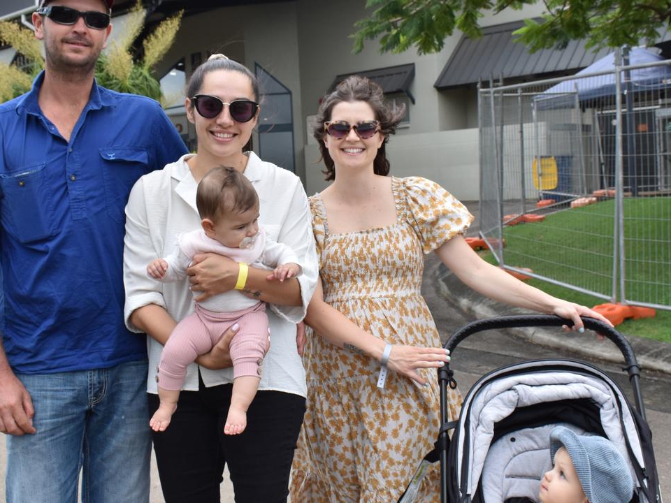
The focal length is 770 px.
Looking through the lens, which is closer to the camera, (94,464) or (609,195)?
(94,464)

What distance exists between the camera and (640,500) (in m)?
2.35

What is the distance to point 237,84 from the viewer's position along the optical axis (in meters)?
2.40

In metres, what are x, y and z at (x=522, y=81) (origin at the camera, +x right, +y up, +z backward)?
(4.91, 4.47, -20.28)

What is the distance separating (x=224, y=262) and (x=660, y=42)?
14.9 m

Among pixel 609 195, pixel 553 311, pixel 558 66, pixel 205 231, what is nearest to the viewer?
pixel 205 231

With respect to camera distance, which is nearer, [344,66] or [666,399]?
[666,399]

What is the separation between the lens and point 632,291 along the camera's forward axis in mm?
8043

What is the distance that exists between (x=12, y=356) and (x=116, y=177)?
0.64 m

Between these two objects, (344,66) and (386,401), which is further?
(344,66)

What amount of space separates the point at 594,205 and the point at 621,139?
1340mm

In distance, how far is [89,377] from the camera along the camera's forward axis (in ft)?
7.72

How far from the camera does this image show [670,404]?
549 centimetres

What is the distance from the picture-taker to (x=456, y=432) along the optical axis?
2.56m

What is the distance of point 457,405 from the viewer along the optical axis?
9.88 ft

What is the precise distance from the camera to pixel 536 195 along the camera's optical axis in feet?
35.0

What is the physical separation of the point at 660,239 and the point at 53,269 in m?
6.76

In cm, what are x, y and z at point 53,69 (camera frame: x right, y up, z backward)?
(-88, 57, -238)

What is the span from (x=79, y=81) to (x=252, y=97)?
546 mm

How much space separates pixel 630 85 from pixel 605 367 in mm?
2712

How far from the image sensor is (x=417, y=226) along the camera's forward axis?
303 cm

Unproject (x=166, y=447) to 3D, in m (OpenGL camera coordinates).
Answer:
(-0.50, -0.58, -2.28)

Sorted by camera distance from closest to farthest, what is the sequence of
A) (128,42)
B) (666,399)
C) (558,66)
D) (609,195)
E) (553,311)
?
(553,311)
(666,399)
(609,195)
(128,42)
(558,66)
